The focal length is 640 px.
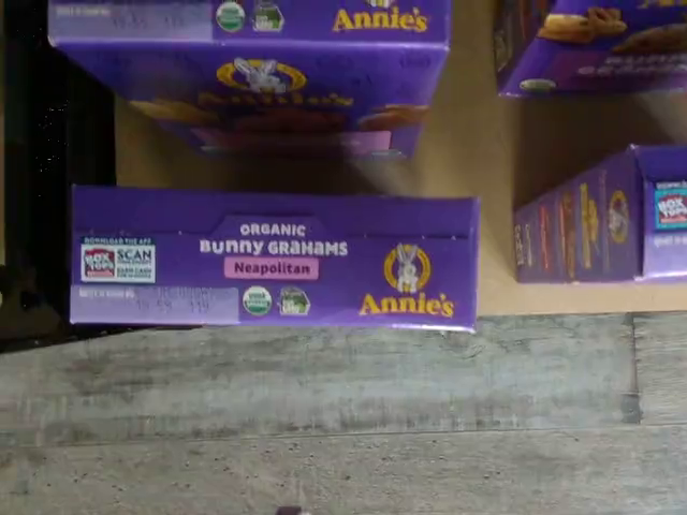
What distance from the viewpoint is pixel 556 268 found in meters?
0.317

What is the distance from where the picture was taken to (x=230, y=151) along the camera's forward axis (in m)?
0.397

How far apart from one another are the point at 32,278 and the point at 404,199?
226 mm

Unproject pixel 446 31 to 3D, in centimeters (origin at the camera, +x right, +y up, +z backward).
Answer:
(3.1, 7.9, -21.7)

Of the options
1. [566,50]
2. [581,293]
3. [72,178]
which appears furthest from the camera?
[581,293]

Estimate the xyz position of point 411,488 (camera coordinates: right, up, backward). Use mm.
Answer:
(43, -161, -477)

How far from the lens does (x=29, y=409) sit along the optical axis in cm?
49.6

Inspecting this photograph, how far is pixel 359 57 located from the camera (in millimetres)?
227

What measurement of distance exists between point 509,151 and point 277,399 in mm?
245

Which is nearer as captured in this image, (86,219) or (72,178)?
(86,219)

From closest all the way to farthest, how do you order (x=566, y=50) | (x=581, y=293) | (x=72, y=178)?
1. (x=566, y=50)
2. (x=72, y=178)
3. (x=581, y=293)

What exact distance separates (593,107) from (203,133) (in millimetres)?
242

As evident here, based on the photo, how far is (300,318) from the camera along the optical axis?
21.6cm

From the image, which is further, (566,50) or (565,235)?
(566,50)

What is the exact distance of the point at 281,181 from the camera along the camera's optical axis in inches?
16.60

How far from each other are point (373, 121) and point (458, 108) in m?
0.126

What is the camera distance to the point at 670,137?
16.17 inches

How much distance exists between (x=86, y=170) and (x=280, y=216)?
0.695ft

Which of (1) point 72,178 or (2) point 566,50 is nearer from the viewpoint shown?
(2) point 566,50

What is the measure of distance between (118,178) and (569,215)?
284 mm

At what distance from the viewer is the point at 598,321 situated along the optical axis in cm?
47.7

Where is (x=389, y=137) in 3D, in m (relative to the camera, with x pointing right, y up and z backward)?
(0.019, 0.070, -0.346)

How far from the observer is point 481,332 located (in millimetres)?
481
